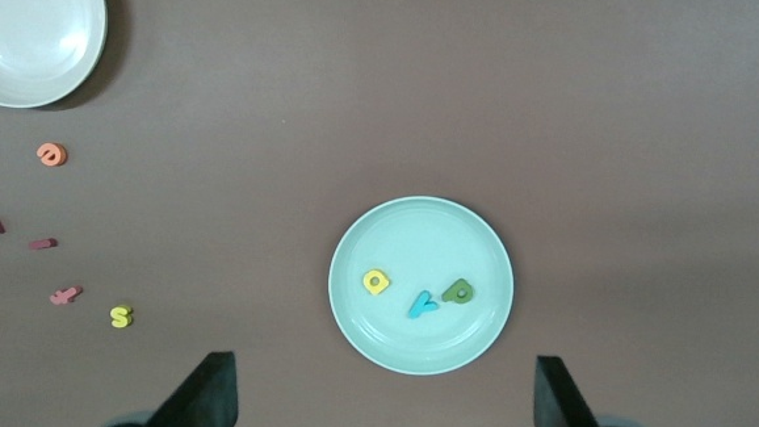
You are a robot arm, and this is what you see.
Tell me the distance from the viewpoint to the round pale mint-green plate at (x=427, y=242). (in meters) 0.556
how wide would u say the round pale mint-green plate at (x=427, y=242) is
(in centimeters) 19.7
